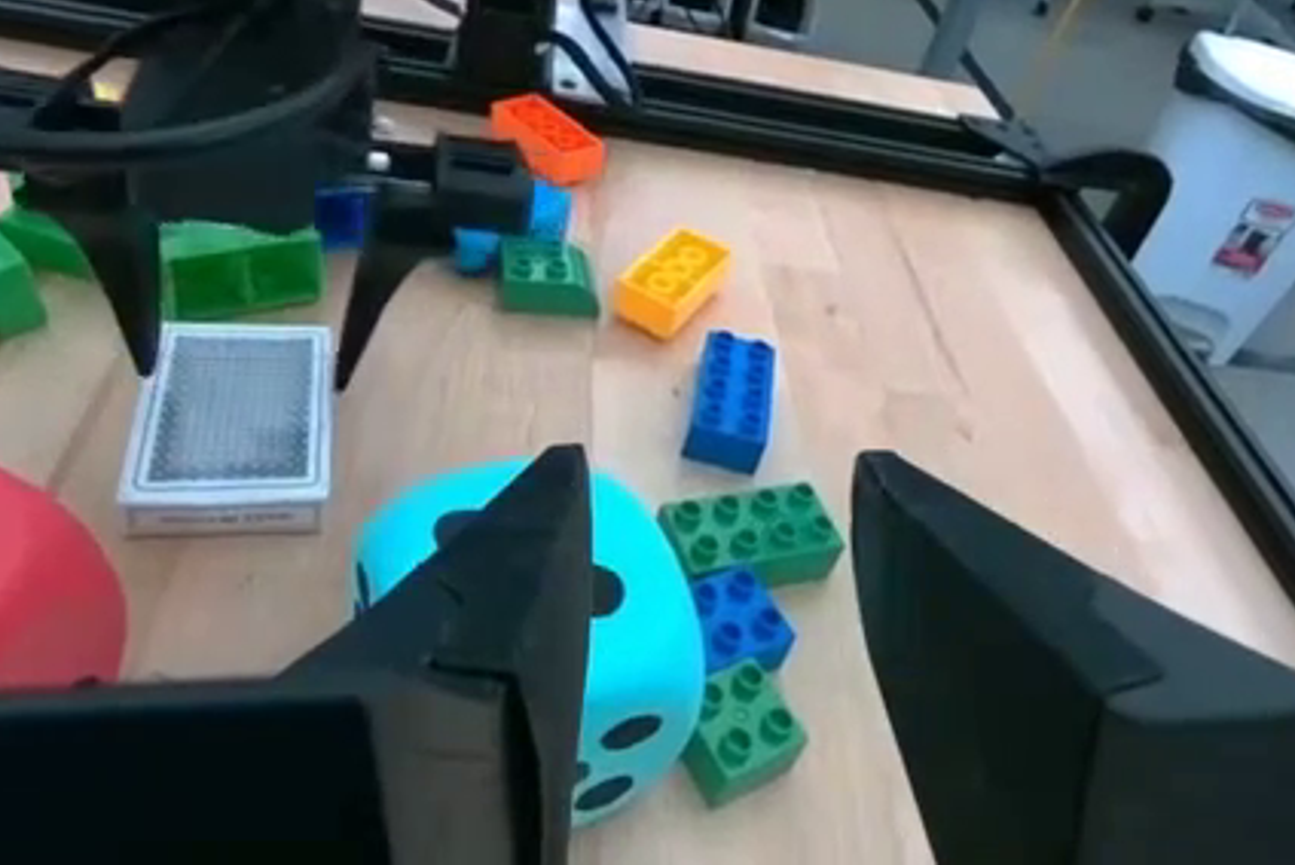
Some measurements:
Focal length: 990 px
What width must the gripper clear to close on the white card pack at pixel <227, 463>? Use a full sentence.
A gripper closing on the white card pack at pixel <227, 463> needs an opening of about 7 cm.
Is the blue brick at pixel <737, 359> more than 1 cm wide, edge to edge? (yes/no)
yes
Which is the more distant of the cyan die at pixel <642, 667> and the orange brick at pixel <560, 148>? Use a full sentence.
In this photo, of the cyan die at pixel <642, 667> and the orange brick at pixel <560, 148>, the more distant one is the orange brick.
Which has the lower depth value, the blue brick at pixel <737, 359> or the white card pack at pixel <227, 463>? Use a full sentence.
Out of the blue brick at pixel <737, 359> and the white card pack at pixel <227, 463>, closest to the camera is the white card pack.
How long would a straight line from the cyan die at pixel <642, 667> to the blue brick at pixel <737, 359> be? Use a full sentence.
The 3D distance between the cyan die at pixel <642, 667> and the blue brick at pixel <737, 359> comes to 21 cm.
